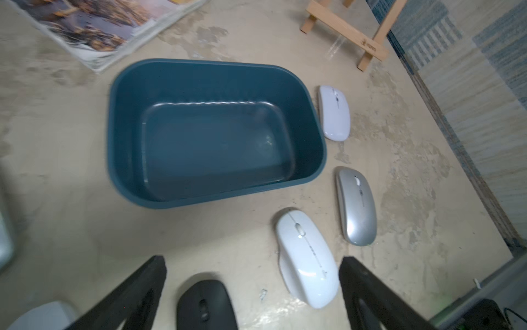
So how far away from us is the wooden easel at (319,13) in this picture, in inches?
roughly 14.1 in
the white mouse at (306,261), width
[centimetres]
roughly 6.7 cm
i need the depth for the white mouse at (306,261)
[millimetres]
roughly 221 mm
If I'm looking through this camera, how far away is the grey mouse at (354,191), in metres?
roughly 0.295 m
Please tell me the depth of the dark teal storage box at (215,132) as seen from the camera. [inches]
roughly 10.3 in
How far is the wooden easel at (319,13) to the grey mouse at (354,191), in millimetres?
roughly 323 mm
